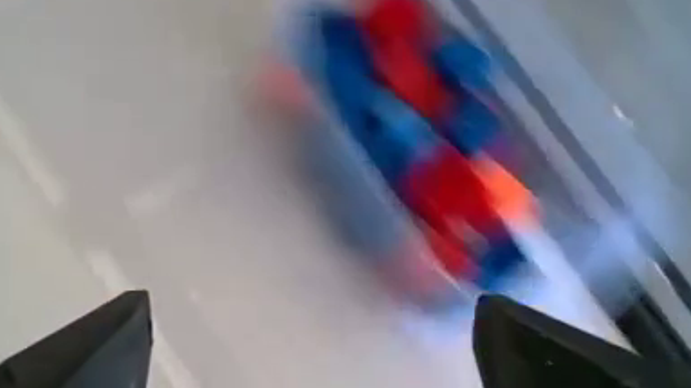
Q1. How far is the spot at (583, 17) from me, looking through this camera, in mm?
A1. Its depth is about 2129 mm.

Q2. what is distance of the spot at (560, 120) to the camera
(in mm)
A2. 366 mm or so.

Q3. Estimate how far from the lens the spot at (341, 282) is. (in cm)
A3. Estimated at 31 cm.

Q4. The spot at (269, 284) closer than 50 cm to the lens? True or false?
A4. true

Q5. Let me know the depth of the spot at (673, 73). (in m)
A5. 2.25 m, roughly.

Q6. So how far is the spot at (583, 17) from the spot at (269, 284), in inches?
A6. Straight line: 83 in.

